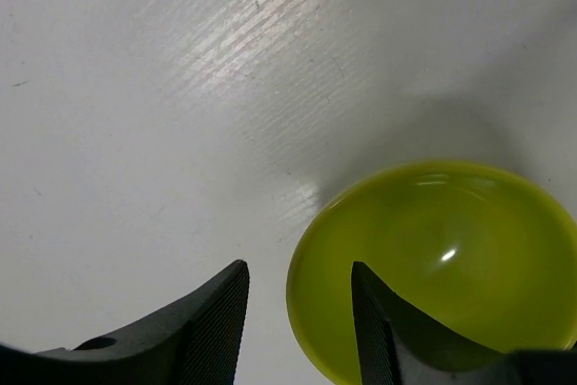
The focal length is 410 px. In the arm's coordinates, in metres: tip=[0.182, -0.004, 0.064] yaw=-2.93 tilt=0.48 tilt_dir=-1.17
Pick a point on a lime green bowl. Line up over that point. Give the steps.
Lime green bowl: at (442, 262)
Where the gripper would land: (302, 257)
Gap right in the image: about 0.063 m
Gap up in the image: about -0.019 m
Image right, in the arm's axes = (cos(yaw), sin(yaw)) = (cos(-2.93), sin(-2.93)) = (-0.978, -0.210)
Image up, in the arm's axes = (-sin(yaw), cos(yaw)) = (0.210, -0.978)
Move = gap right * image right + gap up * image up = 0.063 * (-0.978, -0.210) + (-0.019) * (0.210, -0.978) = (-0.066, 0.005) m
Goal = tip + move = (0.182, -0.004) + (-0.066, 0.005) = (0.116, 0.001) m
Length of the move = sqrt((-0.066)^2 + 0.005^2) = 0.066 m
Already lined up (within 0.02 m)? 0.066 >= 0.02, so no
